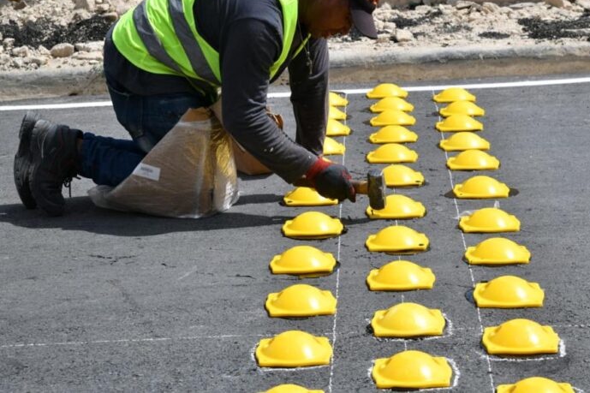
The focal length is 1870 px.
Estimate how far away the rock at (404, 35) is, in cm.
1359.5
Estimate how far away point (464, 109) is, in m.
11.395
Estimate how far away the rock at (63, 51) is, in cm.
1324.9
